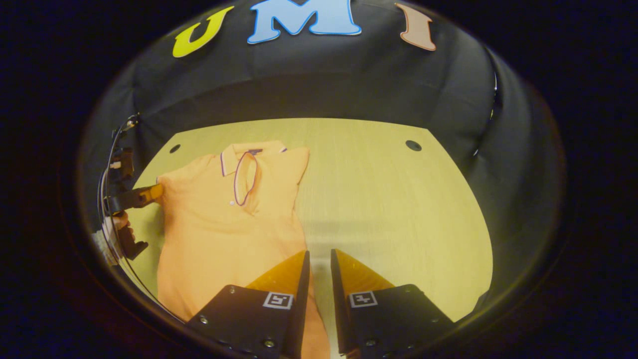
1. Depth of the shirt at pixel <224, 224> from the viewer?
A) 49.3 cm B) 24.1 cm C) 100.9 cm
B) 24.1 cm
2. Quick one: depth of the surface at <283, 162>?
A) 6.3 cm B) 34.5 cm C) 19.6 cm D) 11.2 cm
B) 34.5 cm
3. From this vantage point, how far off is the table at pixel <389, 199>?
A) 39.5 cm B) 20.1 cm C) 28.2 cm
C) 28.2 cm
